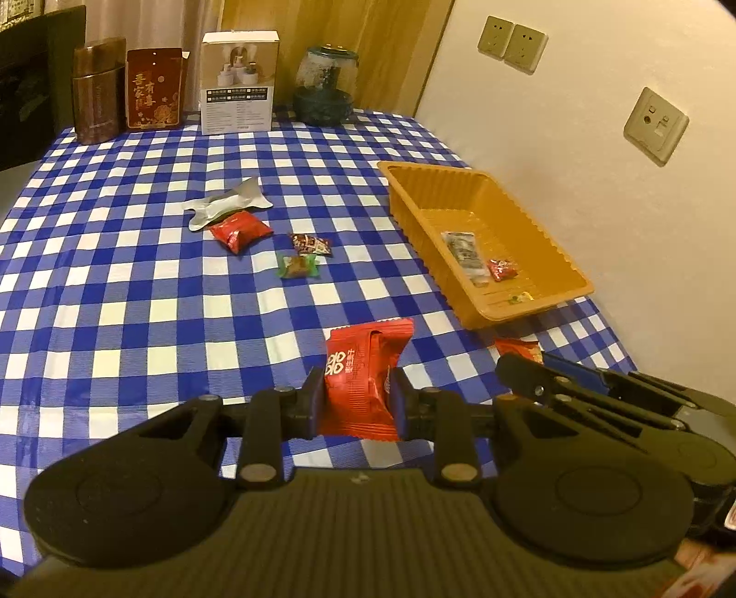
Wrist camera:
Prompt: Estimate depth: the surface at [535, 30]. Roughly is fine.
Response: 17in

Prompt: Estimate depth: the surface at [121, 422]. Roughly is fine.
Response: 8in

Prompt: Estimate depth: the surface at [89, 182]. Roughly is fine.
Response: 15in

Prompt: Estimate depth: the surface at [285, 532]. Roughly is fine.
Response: 2in

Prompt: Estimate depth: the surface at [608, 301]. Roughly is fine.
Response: 17in

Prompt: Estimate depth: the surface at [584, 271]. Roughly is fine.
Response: 18in

